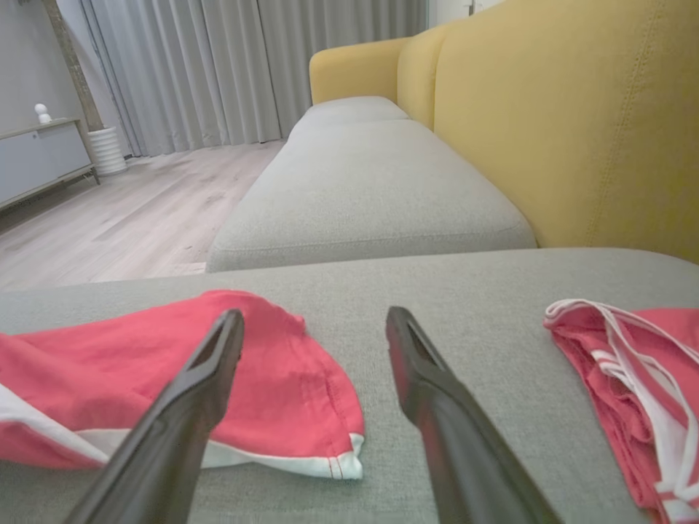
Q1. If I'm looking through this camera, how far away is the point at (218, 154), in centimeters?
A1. The camera is 320.5 centimeters from the point at (218, 154).

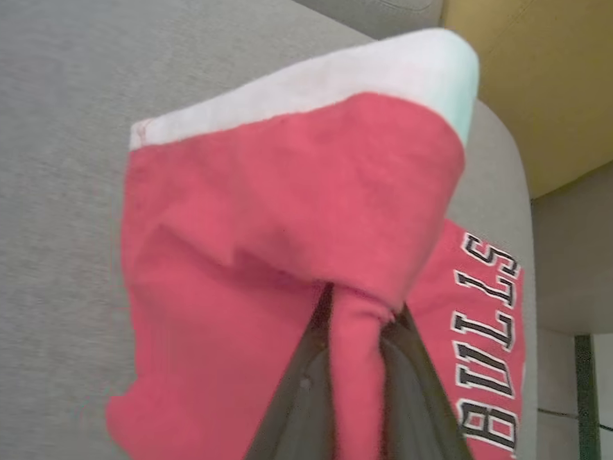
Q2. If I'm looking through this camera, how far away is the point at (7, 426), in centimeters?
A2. The camera is 16.2 centimeters from the point at (7, 426).

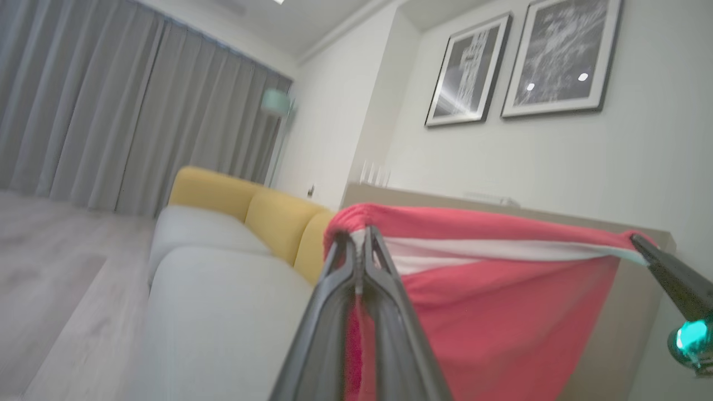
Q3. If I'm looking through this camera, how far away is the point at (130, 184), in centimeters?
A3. The camera is 268.3 centimeters from the point at (130, 184).

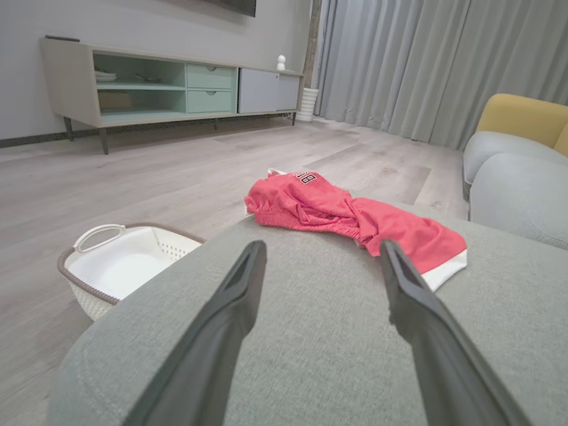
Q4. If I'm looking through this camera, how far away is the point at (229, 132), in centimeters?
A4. The camera is 243.2 centimeters from the point at (229, 132).

